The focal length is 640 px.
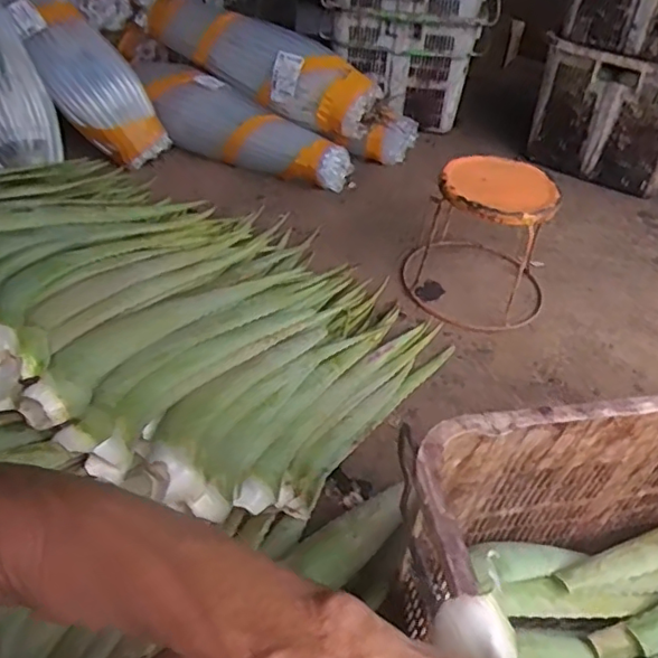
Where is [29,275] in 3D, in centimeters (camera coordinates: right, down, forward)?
(-34.9, -6.2, 74.6)

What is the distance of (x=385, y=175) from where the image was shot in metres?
1.51

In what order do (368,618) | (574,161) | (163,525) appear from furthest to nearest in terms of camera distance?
(574,161) → (163,525) → (368,618)

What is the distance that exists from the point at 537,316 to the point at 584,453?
1.787 feet

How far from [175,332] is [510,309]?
2.214 feet

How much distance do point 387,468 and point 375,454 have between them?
0.097 feet

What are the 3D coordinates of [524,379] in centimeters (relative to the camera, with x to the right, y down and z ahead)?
(35.1, 9.2, 115.1)

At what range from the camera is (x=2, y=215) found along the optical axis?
0.78 m

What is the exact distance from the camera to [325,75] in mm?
1340

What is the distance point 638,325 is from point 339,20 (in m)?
0.95

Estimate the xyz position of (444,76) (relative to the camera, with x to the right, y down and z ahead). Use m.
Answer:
(0.284, -0.619, 1.569)

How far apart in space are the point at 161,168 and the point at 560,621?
1059mm

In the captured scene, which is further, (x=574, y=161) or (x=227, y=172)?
(x=574, y=161)

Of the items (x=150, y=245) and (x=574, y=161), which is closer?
(x=150, y=245)

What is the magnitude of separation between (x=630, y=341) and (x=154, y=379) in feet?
2.97

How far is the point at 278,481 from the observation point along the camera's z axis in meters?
0.88

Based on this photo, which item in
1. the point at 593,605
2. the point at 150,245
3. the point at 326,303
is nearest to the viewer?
the point at 593,605

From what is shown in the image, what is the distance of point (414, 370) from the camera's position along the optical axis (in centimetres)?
110.9

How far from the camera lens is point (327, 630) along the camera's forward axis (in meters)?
0.28

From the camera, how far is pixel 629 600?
82.5cm

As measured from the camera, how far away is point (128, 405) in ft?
2.58

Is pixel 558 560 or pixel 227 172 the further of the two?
pixel 227 172

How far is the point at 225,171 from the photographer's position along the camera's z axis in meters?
1.35
